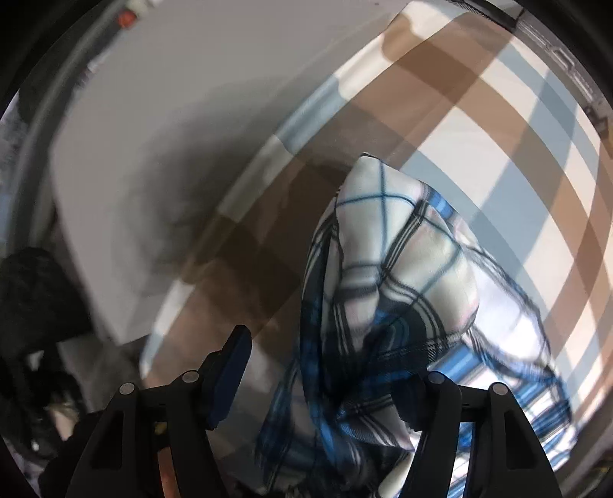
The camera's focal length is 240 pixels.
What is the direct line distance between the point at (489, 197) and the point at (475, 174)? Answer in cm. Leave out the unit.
2.1
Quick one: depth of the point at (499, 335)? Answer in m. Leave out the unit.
0.137
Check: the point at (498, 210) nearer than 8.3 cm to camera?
no
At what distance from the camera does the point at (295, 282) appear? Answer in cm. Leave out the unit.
16.7
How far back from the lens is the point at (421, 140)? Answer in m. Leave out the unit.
0.150
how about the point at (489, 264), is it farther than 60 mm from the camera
yes
